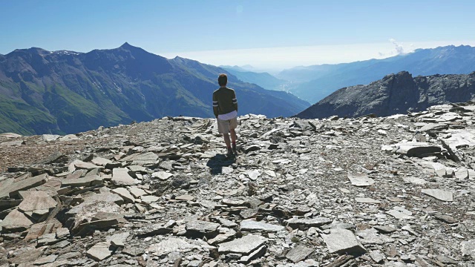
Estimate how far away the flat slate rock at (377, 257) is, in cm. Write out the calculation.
Endpoints: (369, 256), (385, 256)
Real size ≈ 29.6 cm
Size in the image = 385 - 369 = 16 px
Focal length ≈ 290 px
Distance from the camera = focal length * real size / size in the image = 290 * 29.6 / 16 = 536.5 cm
